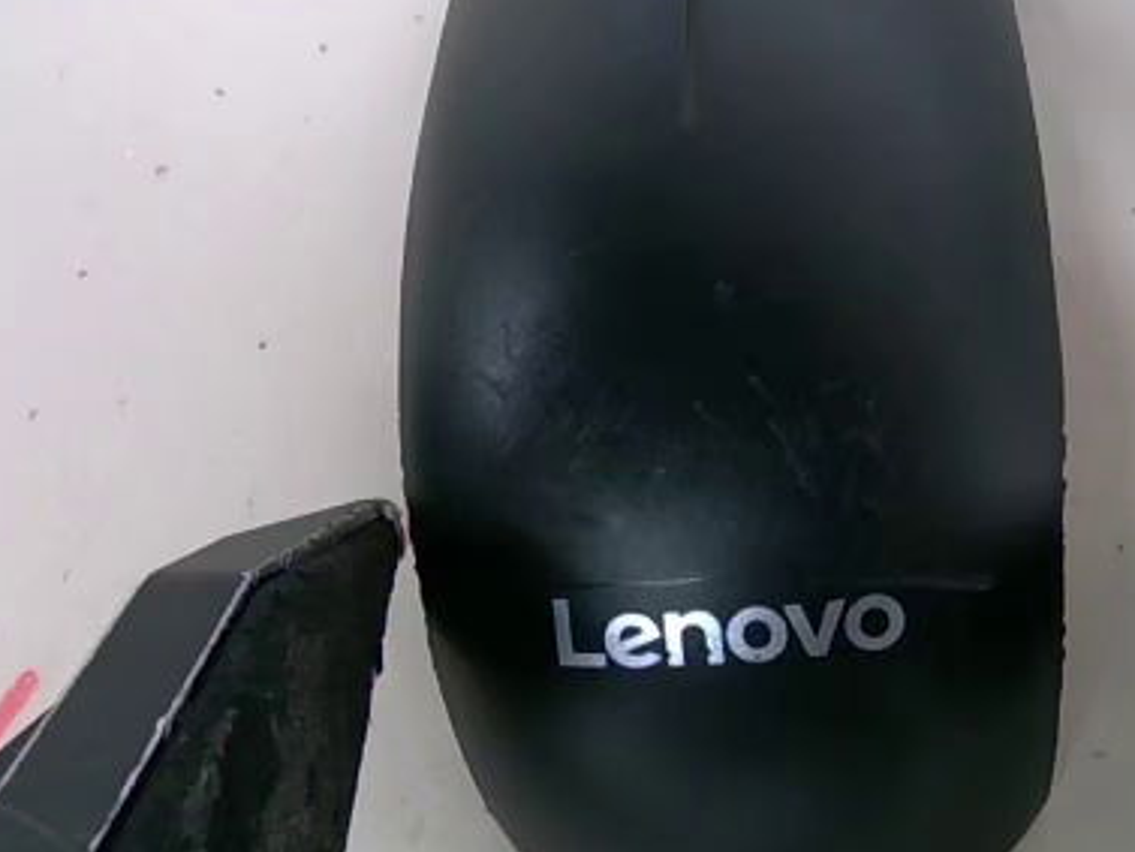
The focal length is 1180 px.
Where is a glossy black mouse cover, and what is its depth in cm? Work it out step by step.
Pixel: (733, 380)
Opposite edges: (401, 382), (1061, 382)
Span in pixels = 1061 - 401 = 660 px
Real span ≈ 5.5 cm
Distance = focal length × real span / span in pixels = 1180 × 5.5 / 660 = 9.8 cm
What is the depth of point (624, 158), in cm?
9.8
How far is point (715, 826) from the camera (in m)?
0.09
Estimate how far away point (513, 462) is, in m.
0.09
